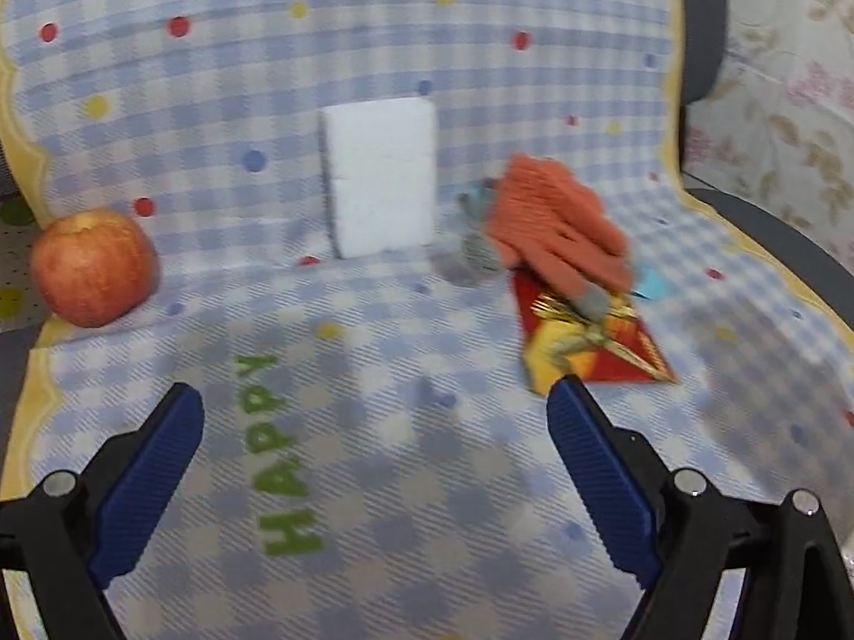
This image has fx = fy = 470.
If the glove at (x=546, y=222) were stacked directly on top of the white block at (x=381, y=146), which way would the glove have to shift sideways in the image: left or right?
left
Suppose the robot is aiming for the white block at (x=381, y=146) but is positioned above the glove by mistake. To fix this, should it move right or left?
left
